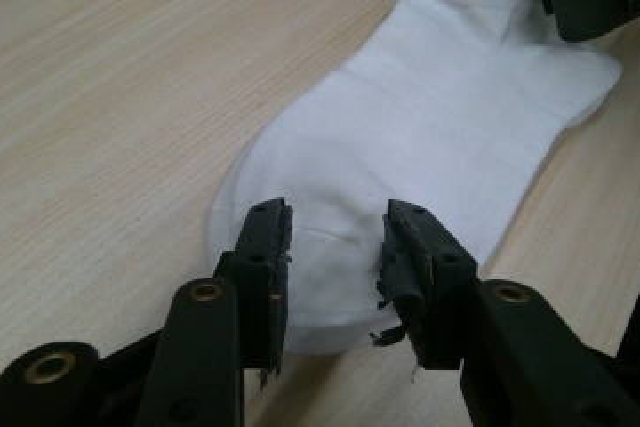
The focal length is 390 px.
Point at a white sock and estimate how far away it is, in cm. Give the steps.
Location: (425, 128)
Edges: (329, 75), (493, 250)
Size in pixels = √((493 - 329)² + (250 - 75)²) = 240 px
Real size ≈ 8.9 cm
Distance = focal length · real size / size in pixels = 390 · 8.9 / 240 = 14.5 cm
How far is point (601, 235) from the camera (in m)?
0.143
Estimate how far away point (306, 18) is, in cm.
16.9
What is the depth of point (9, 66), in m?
0.137
